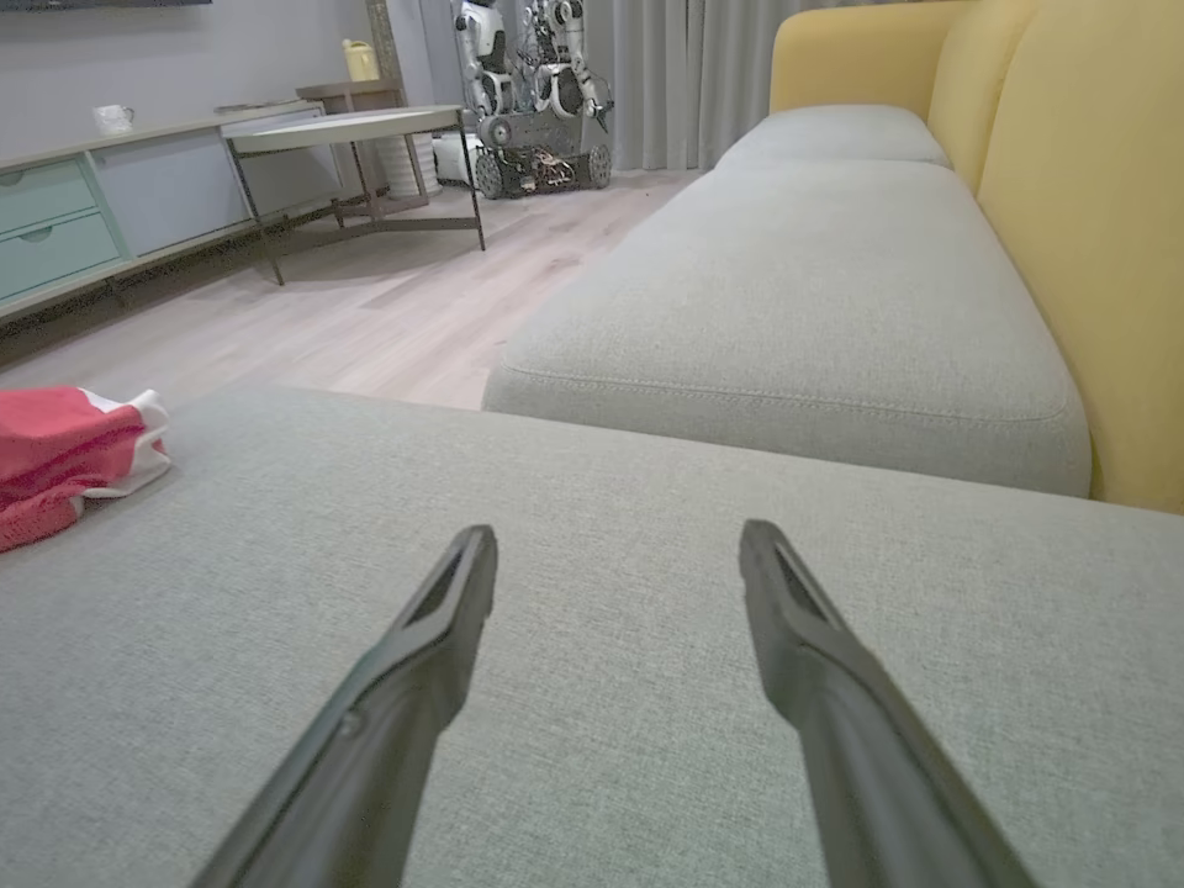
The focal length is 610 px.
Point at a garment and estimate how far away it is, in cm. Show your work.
Pixel: (5, 469)
Edges: (6, 390), (10, 549)
Apparent size = √((10 - 6)² + (549 - 390)²) = 159 px
Real size ≈ 9.8 cm
Depth = focal length × real size / apparent size = 610 × 9.8 / 159 = 37.6 cm
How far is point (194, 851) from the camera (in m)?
0.20
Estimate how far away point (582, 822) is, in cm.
19.5
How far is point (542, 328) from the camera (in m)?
0.64
